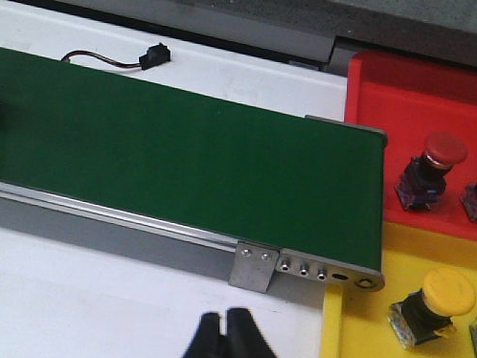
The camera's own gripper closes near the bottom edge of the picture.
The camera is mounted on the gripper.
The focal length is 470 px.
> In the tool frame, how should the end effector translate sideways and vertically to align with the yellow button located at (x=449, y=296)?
Move 156 millimeters right and 97 millimeters down.
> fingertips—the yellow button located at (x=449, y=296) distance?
269 millimeters from the fingertips.
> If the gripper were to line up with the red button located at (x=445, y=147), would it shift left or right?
Right, no doubt.
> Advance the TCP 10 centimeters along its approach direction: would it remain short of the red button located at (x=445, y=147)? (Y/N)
Y
